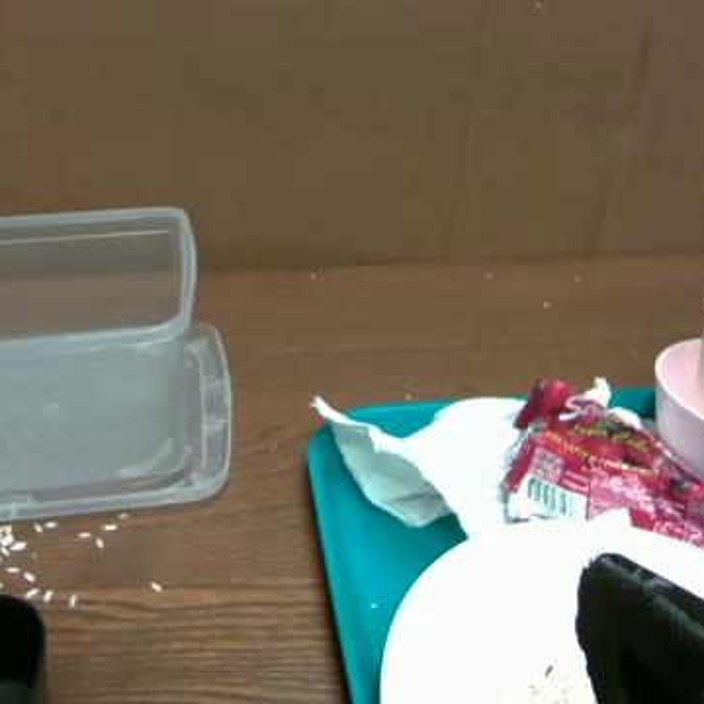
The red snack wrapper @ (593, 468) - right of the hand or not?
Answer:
Yes
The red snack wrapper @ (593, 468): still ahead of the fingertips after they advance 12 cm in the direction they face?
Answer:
Yes
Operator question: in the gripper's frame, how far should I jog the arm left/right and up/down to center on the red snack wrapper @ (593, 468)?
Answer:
Right: 14.6 cm, then down: 10.4 cm
